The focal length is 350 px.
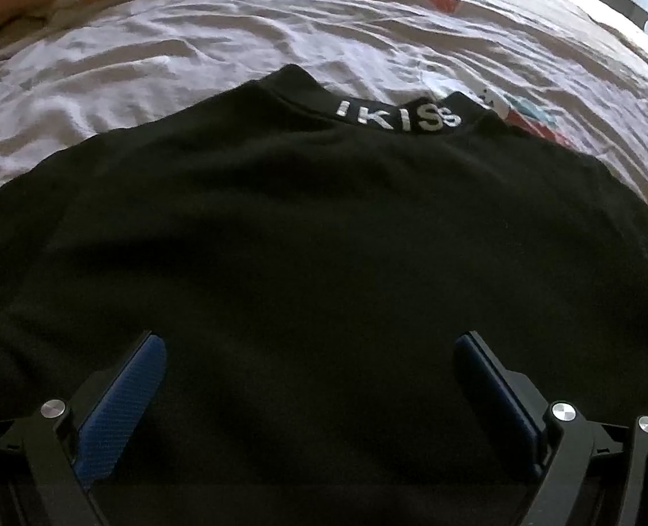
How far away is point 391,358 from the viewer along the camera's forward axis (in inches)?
5.45

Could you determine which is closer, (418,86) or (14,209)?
(14,209)

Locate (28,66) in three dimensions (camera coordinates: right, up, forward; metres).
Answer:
(-0.316, 0.207, 0.235)

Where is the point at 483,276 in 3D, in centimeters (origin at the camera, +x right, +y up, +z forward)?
(7.9, -0.8, 16.2)

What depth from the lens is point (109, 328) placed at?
0.131 metres

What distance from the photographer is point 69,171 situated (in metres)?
0.167

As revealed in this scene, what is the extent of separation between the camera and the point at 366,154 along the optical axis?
0.191 meters

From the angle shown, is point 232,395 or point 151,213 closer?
point 232,395

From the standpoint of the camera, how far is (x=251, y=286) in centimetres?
15.1

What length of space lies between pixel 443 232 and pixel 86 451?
6.77 inches

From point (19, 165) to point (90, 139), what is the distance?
69 mm

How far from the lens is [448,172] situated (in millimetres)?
194

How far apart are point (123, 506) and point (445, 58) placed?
38.9cm

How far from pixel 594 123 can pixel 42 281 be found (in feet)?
1.492

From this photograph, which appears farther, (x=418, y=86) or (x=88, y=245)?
(x=418, y=86)

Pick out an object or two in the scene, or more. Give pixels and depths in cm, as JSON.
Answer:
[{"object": "pale printed sheet", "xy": [249, 24], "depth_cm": 27.3}, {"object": "black sweater", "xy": [307, 230], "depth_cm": 16.7}]

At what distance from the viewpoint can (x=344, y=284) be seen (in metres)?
0.155

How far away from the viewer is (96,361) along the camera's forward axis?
12.3 cm
